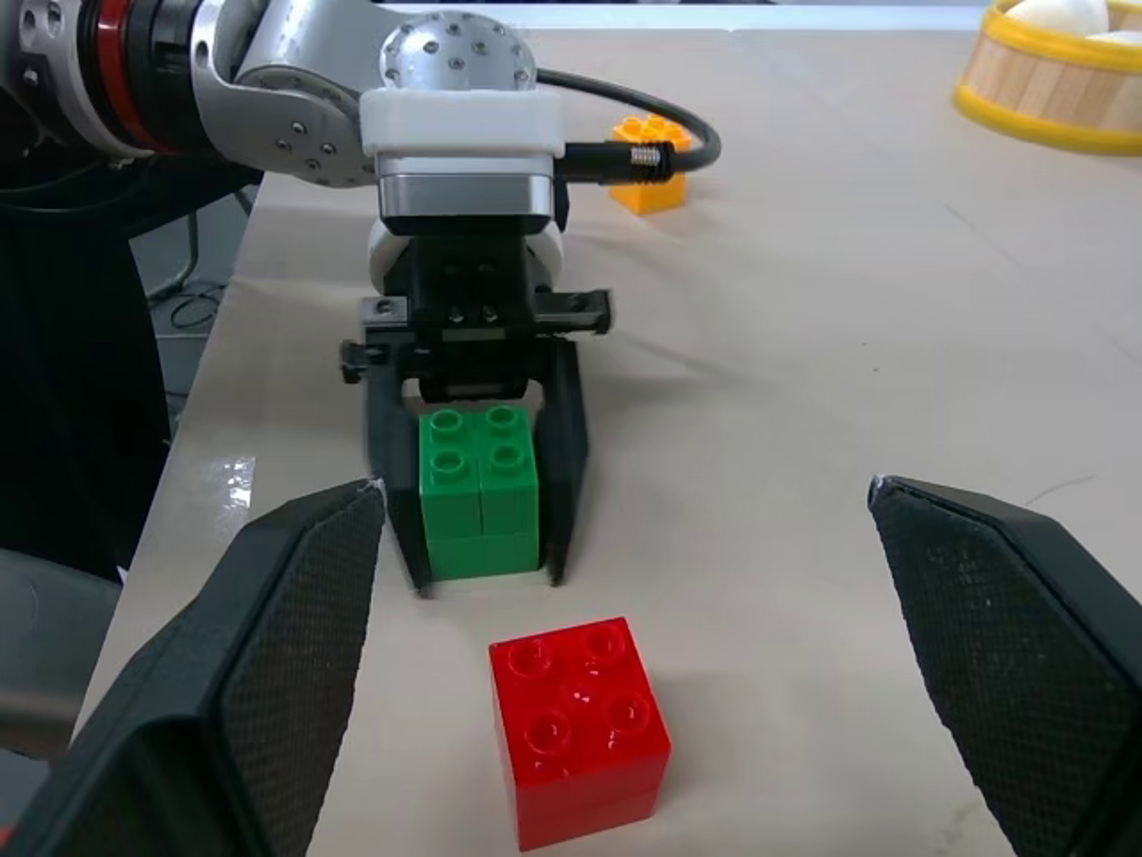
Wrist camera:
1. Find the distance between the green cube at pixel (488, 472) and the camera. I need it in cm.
18.2 cm
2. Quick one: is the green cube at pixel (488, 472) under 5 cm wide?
yes
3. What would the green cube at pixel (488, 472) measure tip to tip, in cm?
4.9 cm
